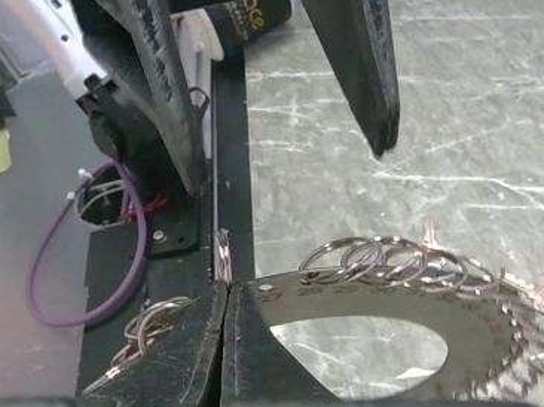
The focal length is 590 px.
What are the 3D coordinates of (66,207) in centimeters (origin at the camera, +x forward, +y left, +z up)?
(61.3, 21.9, -0.4)

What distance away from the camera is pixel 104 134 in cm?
49.6

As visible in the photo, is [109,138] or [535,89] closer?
[109,138]

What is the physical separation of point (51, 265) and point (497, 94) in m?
0.467

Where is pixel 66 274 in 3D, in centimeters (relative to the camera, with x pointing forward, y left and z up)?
(55.7, 20.0, -6.9)

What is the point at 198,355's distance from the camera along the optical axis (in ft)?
0.307

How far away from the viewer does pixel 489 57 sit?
0.609 metres

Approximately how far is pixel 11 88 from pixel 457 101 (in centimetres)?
58.3

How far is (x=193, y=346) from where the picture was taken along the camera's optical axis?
98mm

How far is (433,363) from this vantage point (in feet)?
1.389

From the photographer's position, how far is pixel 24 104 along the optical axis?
0.759m

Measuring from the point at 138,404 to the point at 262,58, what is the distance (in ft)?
2.167

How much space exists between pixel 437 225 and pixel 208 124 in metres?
0.280

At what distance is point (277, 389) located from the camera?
80 millimetres

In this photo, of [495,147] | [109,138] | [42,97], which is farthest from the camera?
[42,97]

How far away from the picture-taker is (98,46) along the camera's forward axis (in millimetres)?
168

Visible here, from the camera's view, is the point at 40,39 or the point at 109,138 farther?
the point at 109,138
